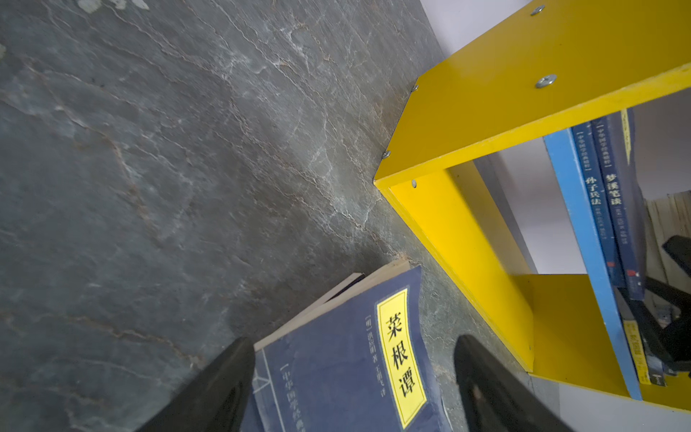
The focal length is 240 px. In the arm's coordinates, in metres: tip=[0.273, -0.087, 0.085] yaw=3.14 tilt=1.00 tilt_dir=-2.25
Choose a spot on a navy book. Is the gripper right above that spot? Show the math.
Navy book: at (613, 128)
Going straight down, the gripper lands at: (279, 333)
Offset right in the image ≈ 0.152 m
Offset up in the image ≈ 0.114 m
Image right, in the arm's axes = (cos(yaw), sin(yaw)) = (cos(3.14), sin(3.14)) = (-1.000, 0.002)
Image up, in the arm's axes = (-sin(yaw), cos(yaw)) = (-0.002, -1.000)
Move = offset right × image right + offset up × image up = 0.152 × (-1.000, 0.002) + 0.114 × (-0.002, -1.000) = (-0.152, -0.114) m
Goal = tip + move = (0.273, -0.087) + (-0.152, -0.114) = (0.121, -0.201) m
Length of the move = √((-0.152)² + (-0.114)²) = 0.190 m
Lined up (within 0.02 m)? 0.190 ≥ 0.02, so no
